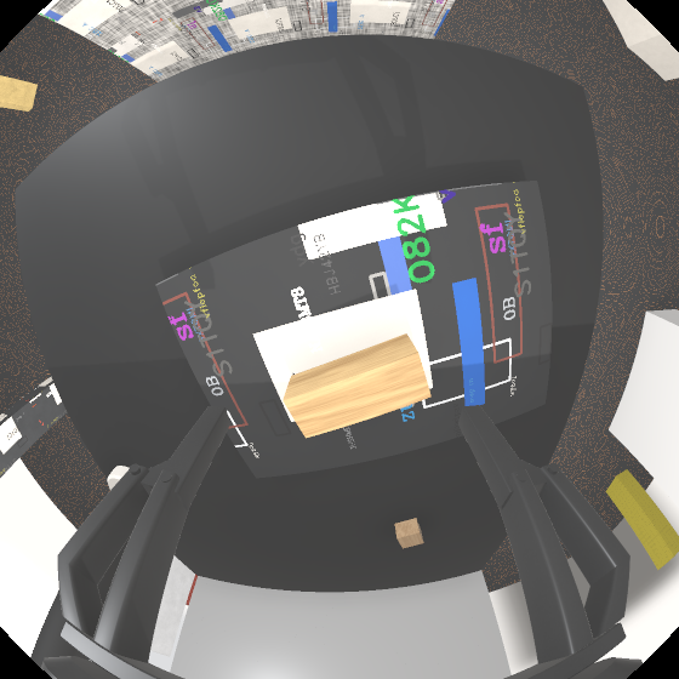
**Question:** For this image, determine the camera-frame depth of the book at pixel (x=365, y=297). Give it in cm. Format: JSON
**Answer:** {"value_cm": 15.1}

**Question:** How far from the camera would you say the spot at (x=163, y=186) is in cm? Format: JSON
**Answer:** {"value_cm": 13.7}

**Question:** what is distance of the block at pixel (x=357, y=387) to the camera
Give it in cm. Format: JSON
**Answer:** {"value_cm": 13.9}

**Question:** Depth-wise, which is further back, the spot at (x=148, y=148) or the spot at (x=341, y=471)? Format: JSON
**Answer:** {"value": "spot at (x=341, y=471)"}

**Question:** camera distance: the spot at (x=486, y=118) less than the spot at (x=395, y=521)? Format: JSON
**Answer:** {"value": true}

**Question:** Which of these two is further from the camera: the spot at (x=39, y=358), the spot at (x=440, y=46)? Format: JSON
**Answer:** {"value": "spot at (x=39, y=358)"}

